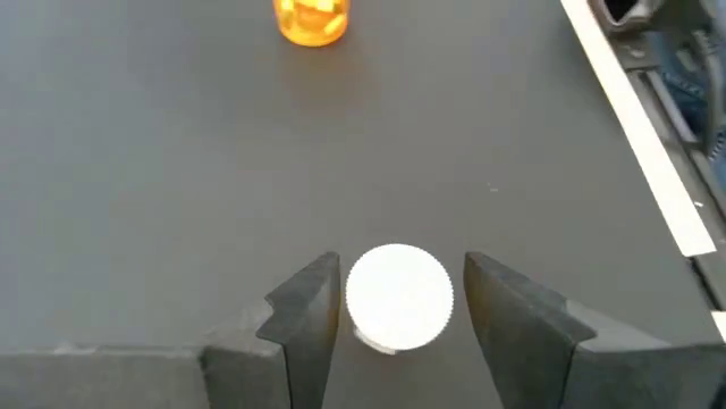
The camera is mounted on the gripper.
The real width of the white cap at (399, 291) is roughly 2.7 centimetres.
